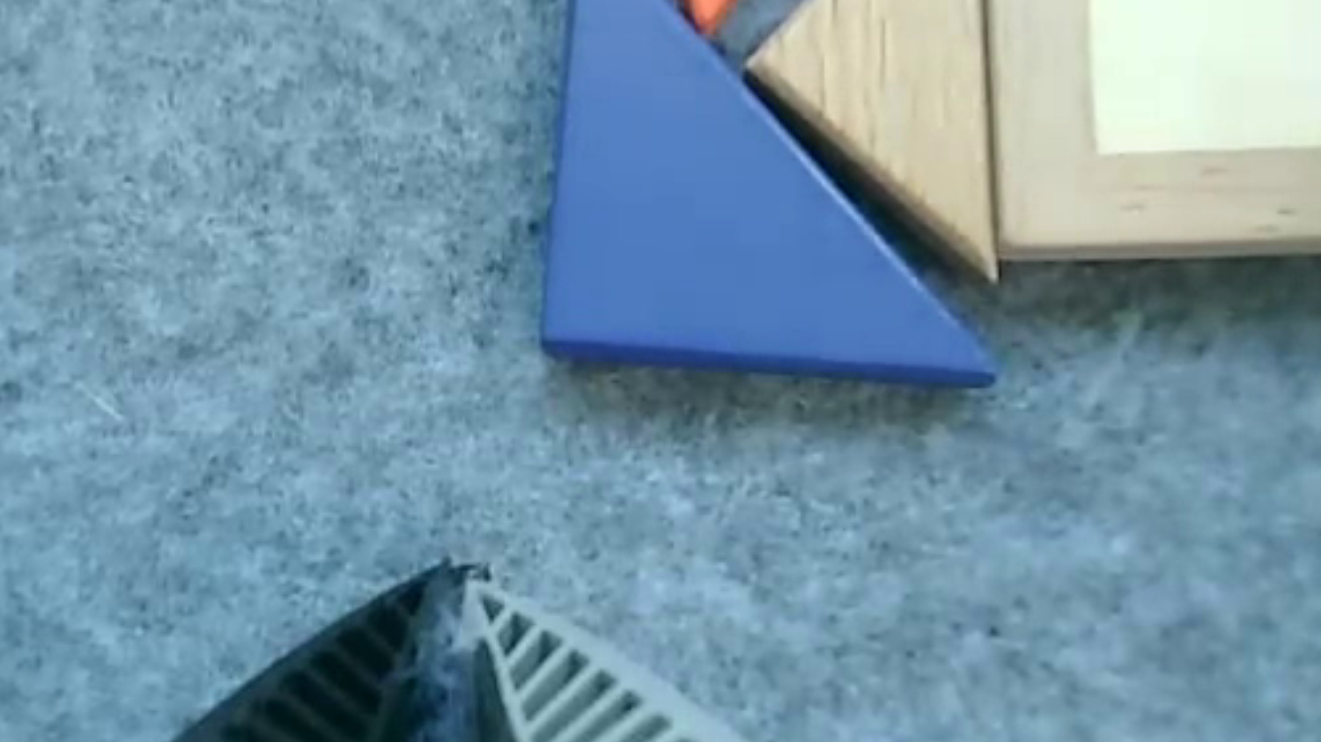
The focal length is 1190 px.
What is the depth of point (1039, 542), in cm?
12.5
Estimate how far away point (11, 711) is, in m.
0.14
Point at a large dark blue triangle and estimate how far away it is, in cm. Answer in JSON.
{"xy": [698, 207], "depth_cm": 11.9}
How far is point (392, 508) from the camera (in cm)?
13.1
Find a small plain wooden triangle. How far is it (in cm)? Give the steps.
Location: (902, 59)
Endpoints: (760, 43), (987, 31)
Apparent size = sqrt((987 - 760)^2 + (43 - 31)^2) = 227 px
Real size ≈ 2.3 cm
Distance = focal length * real size / apparent size = 1190 * 2.3 / 227 = 12.1 cm
